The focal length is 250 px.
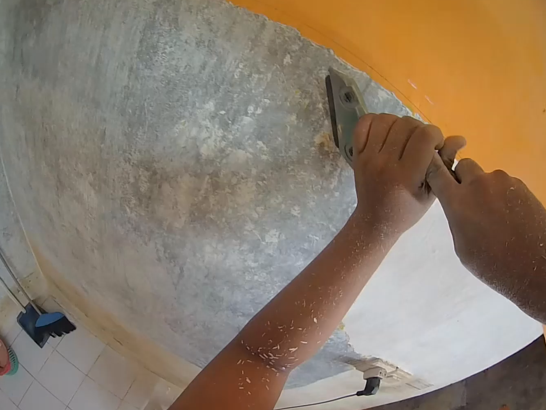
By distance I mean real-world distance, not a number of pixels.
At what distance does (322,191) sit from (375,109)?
0.397 feet

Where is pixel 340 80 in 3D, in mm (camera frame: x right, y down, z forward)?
(64, -114, 205)

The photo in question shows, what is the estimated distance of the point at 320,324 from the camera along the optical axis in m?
0.241

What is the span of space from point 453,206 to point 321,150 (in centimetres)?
17.1

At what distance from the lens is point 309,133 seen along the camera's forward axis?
10.89 inches

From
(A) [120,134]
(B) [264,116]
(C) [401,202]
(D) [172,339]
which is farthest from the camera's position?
(D) [172,339]

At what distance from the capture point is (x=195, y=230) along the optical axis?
41.3 centimetres

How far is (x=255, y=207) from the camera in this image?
1.157 ft

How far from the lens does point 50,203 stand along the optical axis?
1.828 feet

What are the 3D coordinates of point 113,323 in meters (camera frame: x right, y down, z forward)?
(-0.776, 0.574, 0.952)

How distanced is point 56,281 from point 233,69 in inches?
60.53

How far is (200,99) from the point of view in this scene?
284 millimetres

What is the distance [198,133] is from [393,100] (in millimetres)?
241

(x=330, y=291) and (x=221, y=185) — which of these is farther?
(x=221, y=185)

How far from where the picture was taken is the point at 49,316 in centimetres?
111.8

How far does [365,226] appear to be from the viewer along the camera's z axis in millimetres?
233

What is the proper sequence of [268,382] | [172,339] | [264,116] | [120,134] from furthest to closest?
[172,339] → [120,134] → [264,116] → [268,382]

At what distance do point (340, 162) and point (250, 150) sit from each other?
0.111m

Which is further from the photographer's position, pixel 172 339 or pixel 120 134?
pixel 172 339

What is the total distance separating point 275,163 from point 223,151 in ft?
0.230

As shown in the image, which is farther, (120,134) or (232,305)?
(232,305)

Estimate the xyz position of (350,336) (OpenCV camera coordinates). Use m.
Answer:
(0.169, 0.268, 0.459)

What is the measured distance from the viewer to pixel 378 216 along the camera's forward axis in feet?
0.713
